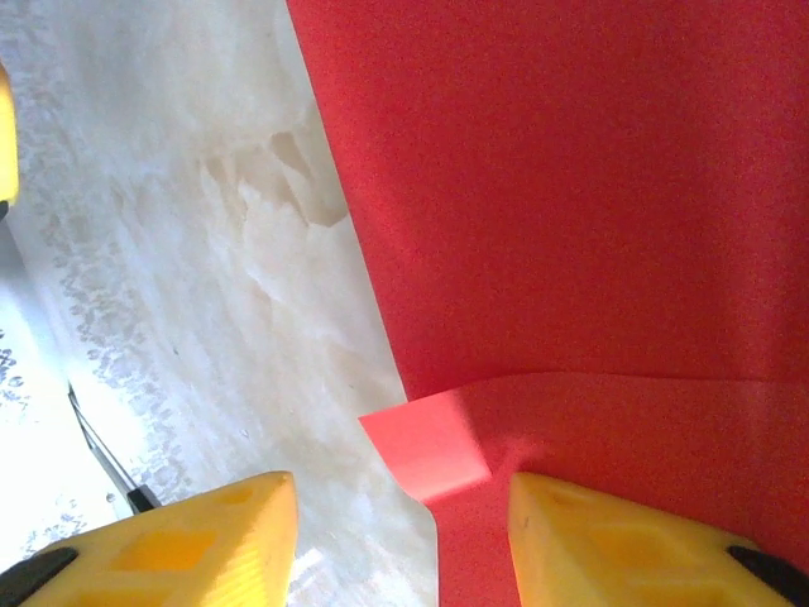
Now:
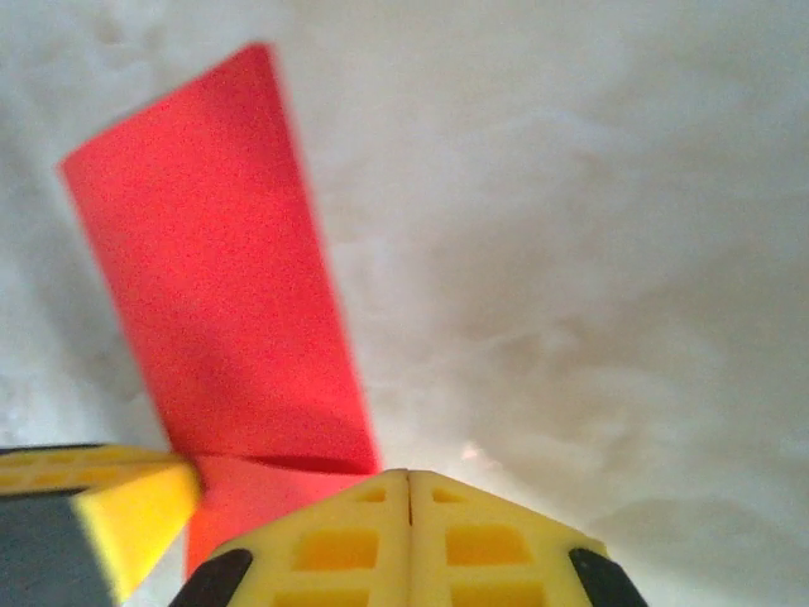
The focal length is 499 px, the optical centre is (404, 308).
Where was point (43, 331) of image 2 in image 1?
[174, 100]
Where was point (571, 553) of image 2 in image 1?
on the gripper
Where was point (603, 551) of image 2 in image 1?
on the gripper
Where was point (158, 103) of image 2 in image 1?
out of view
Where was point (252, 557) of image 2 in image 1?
on the gripper
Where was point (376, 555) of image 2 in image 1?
on the gripper
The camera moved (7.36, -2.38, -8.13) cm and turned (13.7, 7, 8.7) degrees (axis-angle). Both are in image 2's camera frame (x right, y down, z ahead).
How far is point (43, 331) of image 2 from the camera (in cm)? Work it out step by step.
Match in image 1: (174, 100)
Lens distortion: small
With the camera's turn undone = (174, 100) rotated by (-13.7, -7, -8.7) degrees = (92, 261)
Disparity in y = 261 − 331 = -70 px
Pixels from centre = 261 − 308 = -47 px
Depth = (focal length × move down − pixels from centre × move ahead) / disparity = (499 × (-2.38) − (-47) × (-8.13)) / (-70) = (-1187.62 − 382.11) / (-70) = -1569.73 / (-70) = 22.4 cm
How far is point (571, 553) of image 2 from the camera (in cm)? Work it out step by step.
Match in image 1: it moves with the camera, so can't triangulate
Depth by eye ≈ 6.2 cm
